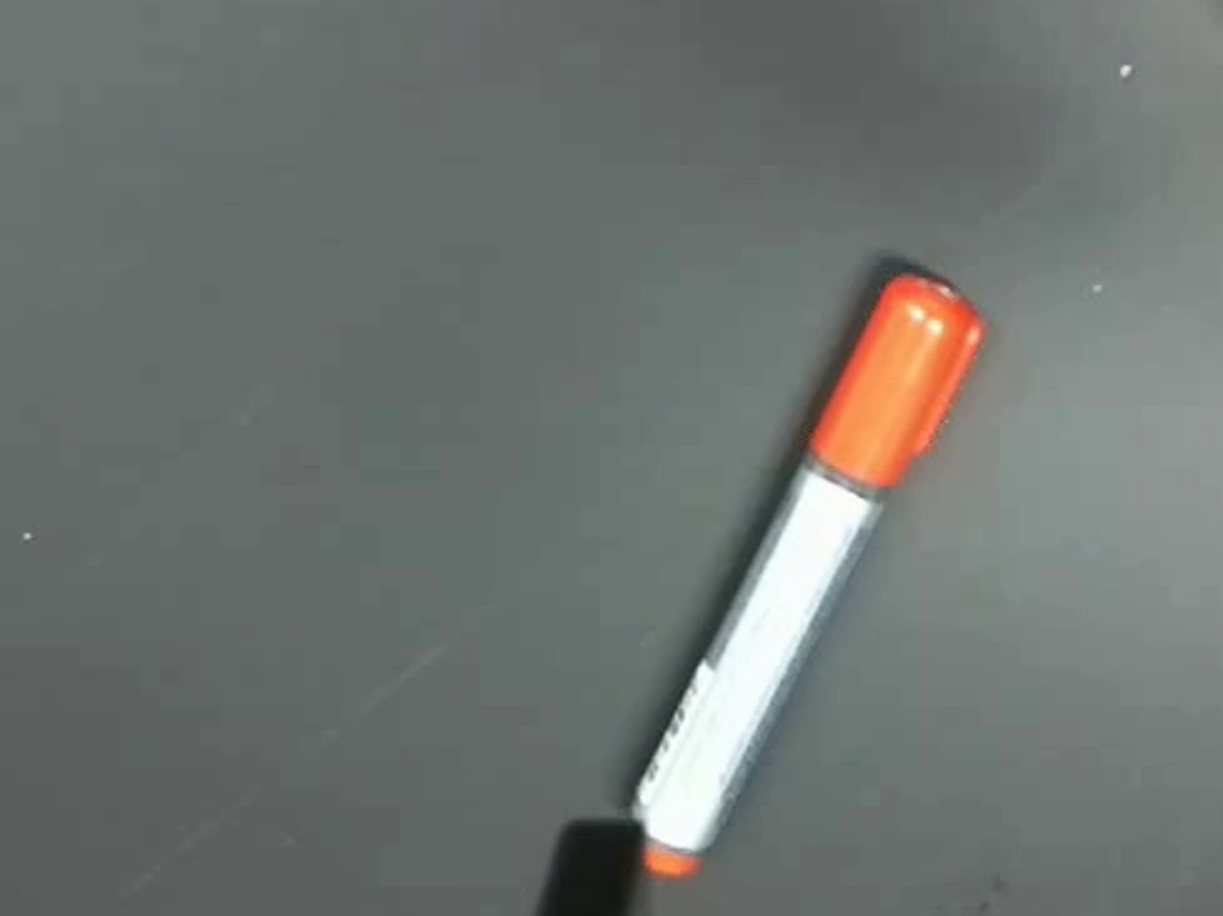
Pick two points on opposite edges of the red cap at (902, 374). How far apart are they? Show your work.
Actual size ≈ 3.9 cm
Edge pixels: (850, 477), (948, 285)
Size in the image = sqrt((948 - 850)^2 + (477 - 285)^2) = 216 px
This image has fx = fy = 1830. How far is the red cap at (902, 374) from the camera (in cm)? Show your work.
Depth = focal length * actual size / size in the image = 1830 * 3.9 / 216 = 33.0 cm
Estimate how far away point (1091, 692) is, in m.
0.378
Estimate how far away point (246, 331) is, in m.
0.349
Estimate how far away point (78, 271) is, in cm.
34.5
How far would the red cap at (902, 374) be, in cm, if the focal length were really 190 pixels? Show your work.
Depth = focal length * actual size / size in the image = 190 * 3.9 / 216 = 3.4 cm
